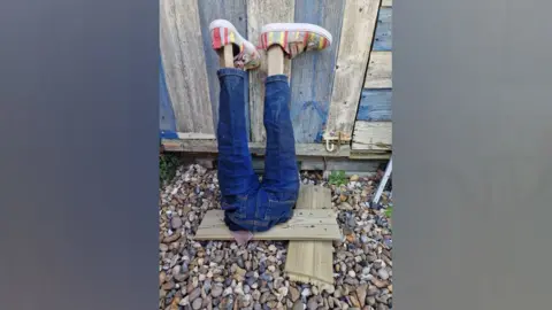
Query: How far is it from the pair of fake legs @ (277, 124) over to the striped shoe @ (294, 37) (meters)?
Result: They're about 0.32 m apart.
Query: At what distance from the camera does the jeans leg @ (234, 140) appear (meters)?
Result: 1.42 m.
Query: Give the depth of the wooden plank on gravel @ (278, 232) relative to the camera. Use meters.
Result: Its depth is about 1.37 m.
Query: Find the depth of the striped shoe @ (294, 37). Use meters.
Result: 1.39 m, roughly.
